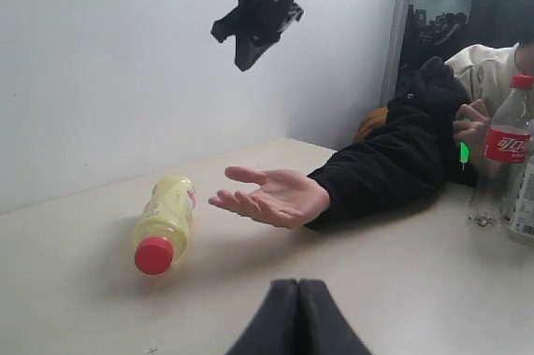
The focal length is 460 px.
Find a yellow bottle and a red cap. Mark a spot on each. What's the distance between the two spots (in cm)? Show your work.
Yellow bottle: at (161, 234), depth: about 53.4 cm
Red cap: at (154, 253), depth: about 51.3 cm
Offset in the image plane: about 2.0 cm
Depth offset = 53.4 - 51.3 = 2.1 cm
Total distance = sqrt(offset in the image plane^2 + depth offset^2) = sqrt(2.0^2 + 2.1^2) = 2.9 cm
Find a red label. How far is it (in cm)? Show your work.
Pixel: (506, 148)
Edges: (504, 162), (508, 133)
Apparent size = sqrt((508 - 504)^2 + (162 - 133)^2) = 29 px
Physical size: about 4.3 cm
Distance = focal length * physical size / apparent size = 460 * 4.3 / 29 = 68.2 cm
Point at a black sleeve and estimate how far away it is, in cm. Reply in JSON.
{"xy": [387, 171], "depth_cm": 74.1}
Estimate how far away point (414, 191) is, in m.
0.777
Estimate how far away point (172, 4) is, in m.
0.786
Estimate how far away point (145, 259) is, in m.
0.513
